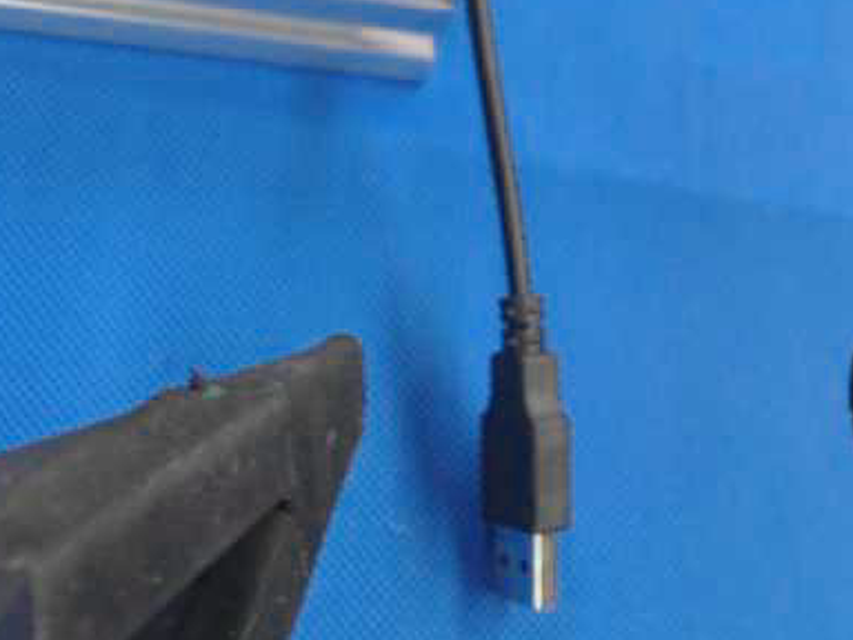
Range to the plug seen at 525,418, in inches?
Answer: 8.2
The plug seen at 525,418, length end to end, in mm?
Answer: 46
